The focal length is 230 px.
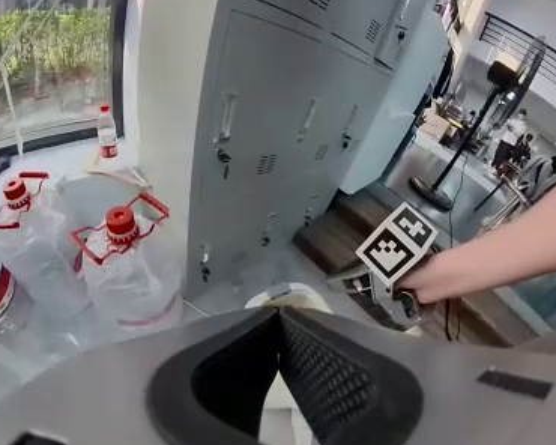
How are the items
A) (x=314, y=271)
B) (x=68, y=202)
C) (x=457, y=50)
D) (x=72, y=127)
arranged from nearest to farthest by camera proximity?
(x=68, y=202) → (x=72, y=127) → (x=314, y=271) → (x=457, y=50)

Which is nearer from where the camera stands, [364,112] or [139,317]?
[139,317]

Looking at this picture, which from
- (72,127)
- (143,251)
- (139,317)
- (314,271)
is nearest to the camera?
(143,251)

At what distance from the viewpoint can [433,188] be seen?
164.2 cm

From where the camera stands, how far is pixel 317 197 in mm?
1097

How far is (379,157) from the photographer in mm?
1274

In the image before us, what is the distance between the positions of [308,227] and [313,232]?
0.036 meters

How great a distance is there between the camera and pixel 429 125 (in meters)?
3.682

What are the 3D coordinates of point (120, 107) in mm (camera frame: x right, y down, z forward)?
(-659, -466, 749)

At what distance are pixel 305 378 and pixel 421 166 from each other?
9.119 feet

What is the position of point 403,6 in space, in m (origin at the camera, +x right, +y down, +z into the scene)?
(0.446, -0.729, 0.516)

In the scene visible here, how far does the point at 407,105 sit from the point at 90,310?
1796 millimetres

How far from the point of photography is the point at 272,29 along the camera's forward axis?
13.39 inches

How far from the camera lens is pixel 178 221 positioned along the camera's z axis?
612mm

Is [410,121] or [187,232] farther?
[410,121]

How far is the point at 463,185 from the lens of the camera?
2.199 m

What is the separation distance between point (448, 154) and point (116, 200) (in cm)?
457.1

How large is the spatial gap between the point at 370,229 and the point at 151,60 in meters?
1.280

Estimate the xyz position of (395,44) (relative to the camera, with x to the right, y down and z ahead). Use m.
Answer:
(0.447, -0.647, 0.632)

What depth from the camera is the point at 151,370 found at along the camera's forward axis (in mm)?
53

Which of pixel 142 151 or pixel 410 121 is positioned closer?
pixel 142 151

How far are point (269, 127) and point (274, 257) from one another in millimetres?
755

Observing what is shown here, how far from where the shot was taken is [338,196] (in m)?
1.350
